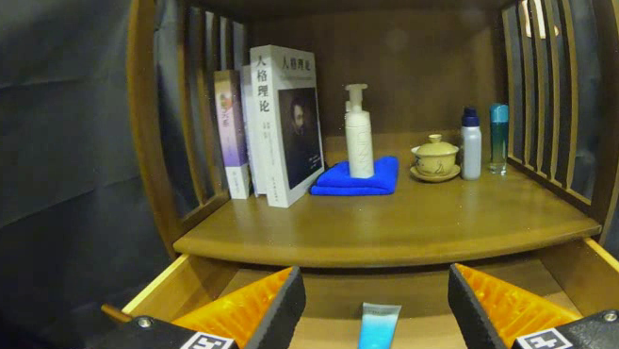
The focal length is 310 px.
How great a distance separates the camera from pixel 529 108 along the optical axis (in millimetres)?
418

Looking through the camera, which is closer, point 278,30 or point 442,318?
point 442,318

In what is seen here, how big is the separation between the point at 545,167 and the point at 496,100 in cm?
21.4

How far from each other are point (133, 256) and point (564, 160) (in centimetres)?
117.4

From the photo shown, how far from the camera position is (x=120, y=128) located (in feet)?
2.79

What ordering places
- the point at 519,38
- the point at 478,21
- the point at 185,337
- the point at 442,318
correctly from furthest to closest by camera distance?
the point at 478,21 > the point at 519,38 > the point at 442,318 > the point at 185,337

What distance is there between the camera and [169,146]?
1.00 metres

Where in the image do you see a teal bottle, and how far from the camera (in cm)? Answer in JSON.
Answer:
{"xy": [497, 138], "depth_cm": 46.5}

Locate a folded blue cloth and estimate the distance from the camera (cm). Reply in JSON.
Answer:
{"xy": [349, 186], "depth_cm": 49.1}

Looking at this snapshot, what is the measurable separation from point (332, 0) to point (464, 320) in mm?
535

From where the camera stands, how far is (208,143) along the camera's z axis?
47.2cm

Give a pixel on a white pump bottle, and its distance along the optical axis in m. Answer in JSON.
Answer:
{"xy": [358, 134], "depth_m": 0.506}

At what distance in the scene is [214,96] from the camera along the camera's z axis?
0.47 meters

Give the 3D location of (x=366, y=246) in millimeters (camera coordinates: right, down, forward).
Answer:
(60, 92, 328)

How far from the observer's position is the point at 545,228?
0.27 m

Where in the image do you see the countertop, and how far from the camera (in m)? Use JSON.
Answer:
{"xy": [412, 227], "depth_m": 0.352}

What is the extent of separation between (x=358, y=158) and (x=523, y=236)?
0.31 m

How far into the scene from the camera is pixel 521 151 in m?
0.48

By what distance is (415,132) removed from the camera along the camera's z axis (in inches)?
23.16

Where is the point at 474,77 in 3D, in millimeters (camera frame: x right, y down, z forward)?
(325, -219, 523)

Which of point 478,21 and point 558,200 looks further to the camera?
point 478,21

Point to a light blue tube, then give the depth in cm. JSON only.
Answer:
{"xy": [376, 334], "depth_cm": 29.8}

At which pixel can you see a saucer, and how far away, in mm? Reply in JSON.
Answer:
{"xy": [435, 179], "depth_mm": 481}
